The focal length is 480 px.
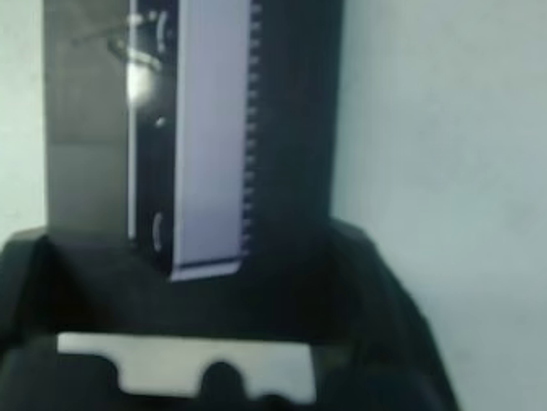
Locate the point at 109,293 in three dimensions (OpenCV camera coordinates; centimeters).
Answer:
(-3.4, 1.8, 9.5)

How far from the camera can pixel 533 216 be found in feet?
0.431

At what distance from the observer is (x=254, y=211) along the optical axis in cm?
10.0

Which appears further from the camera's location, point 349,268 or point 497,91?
point 497,91

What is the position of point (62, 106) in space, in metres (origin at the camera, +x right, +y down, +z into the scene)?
(-0.043, -0.021, 0.095)

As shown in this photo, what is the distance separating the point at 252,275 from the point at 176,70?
4.3 cm

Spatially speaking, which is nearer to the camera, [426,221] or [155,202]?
[155,202]

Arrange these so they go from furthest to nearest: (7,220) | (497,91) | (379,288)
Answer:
(497,91), (7,220), (379,288)

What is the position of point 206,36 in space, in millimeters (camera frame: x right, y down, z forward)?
(-13, -32, 96)

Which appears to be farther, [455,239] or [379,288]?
[455,239]

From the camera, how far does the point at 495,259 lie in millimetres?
129

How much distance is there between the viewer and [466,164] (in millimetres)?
129

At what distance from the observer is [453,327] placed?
127 mm

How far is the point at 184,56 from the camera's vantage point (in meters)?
0.095

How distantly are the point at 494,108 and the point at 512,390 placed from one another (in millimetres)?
70

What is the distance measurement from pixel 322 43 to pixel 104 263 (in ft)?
0.205

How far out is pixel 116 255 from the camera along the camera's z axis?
9.5 cm

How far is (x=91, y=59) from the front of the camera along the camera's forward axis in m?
0.095

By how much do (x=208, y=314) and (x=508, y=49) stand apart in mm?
95

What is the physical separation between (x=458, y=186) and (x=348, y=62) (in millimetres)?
40

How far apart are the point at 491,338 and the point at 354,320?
0.202 feet

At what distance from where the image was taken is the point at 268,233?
0.101 m

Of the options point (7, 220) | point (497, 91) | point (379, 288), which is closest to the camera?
point (379, 288)
